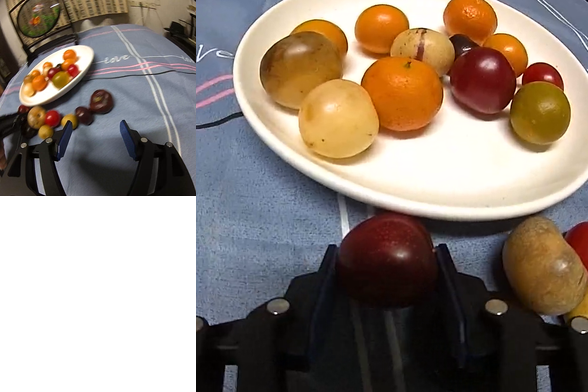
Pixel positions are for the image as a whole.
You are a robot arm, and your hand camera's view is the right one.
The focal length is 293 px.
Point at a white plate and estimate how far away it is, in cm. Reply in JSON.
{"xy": [456, 180], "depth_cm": 14.9}
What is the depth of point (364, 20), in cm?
17.9
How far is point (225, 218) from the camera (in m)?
0.127
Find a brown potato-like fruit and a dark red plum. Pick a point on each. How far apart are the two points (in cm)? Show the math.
Brown potato-like fruit: pixel (544, 264), depth ≈ 9.5 cm
Dark red plum: pixel (386, 257), depth ≈ 9.4 cm
Gap in the image plane ≈ 6.0 cm
Depth gap = 9.5 − 9.4 = 0.1 cm
Total distance = √(gap in the image plane² + depth gap²) = √(6.0² + 0.1²) = 6.0 cm
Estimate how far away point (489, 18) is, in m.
0.199
